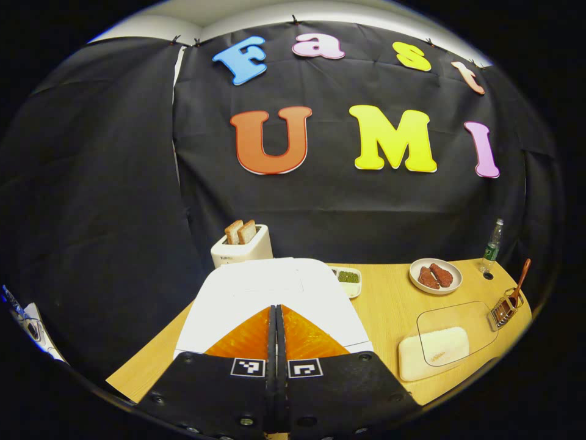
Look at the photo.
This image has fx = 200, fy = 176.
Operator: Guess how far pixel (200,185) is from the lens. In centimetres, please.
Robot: 73.3 centimetres
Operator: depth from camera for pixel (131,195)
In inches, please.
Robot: 20.0 inches
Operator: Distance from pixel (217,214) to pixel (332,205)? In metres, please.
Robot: 0.462 metres
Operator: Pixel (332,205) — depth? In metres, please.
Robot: 0.692 metres
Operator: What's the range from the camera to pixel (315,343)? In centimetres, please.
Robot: 8.8 centimetres
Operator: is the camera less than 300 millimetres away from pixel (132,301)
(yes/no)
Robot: no
